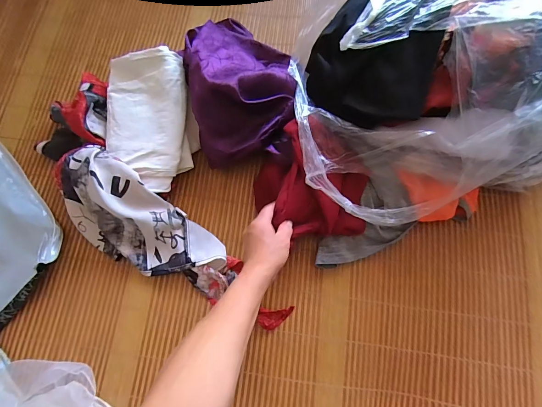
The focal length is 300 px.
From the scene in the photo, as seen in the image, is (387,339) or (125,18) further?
(125,18)

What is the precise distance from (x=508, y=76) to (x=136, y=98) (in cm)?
52.7

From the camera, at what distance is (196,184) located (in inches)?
20.92

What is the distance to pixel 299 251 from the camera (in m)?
0.491

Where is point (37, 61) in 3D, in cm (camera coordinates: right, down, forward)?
(-45.7, -27.7, 59.6)

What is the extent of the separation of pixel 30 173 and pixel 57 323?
0.832 ft

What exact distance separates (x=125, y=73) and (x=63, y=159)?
0.571ft

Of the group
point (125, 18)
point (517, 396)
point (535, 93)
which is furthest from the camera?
point (125, 18)

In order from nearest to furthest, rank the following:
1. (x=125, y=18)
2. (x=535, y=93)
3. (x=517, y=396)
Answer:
1. (x=535, y=93)
2. (x=517, y=396)
3. (x=125, y=18)

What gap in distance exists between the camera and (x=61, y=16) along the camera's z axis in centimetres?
62.2

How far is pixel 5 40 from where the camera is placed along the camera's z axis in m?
0.610

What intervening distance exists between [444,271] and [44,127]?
0.731 metres

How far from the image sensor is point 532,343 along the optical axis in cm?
43.6

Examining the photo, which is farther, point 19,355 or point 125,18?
point 125,18

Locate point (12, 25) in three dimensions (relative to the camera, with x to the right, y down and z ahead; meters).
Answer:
(-0.523, -0.359, 0.616)

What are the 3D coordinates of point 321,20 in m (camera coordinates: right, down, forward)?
(0.088, -0.321, 0.535)

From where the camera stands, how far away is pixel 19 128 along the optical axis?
0.549 meters

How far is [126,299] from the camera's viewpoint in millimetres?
479

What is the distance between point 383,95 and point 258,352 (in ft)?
1.378

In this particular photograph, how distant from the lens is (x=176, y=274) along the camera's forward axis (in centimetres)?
48.9

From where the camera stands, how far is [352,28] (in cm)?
41.6

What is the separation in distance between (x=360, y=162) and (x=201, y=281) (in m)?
0.311

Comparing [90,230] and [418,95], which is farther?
[90,230]
